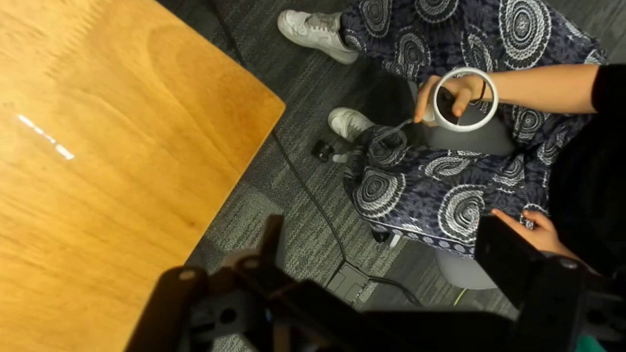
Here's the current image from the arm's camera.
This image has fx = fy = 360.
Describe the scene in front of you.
A person in dark patterned trousers and white shoes is sitting on a chair, holding a device with a white ring in one hand. A light wooden table fills the left side, and a dark cable runs across the grey carpeted floor. Black gripper parts are visible along the bottom edge.
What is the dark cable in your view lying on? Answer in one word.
Floor
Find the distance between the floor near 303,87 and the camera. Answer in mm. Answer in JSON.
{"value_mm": 1149}
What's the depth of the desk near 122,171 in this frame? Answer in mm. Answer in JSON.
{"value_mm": 191}
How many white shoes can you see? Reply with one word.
Two
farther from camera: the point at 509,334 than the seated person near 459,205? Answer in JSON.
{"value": false}
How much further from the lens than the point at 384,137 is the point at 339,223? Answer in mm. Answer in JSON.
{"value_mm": 356}
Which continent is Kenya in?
Kenya is in Africa.
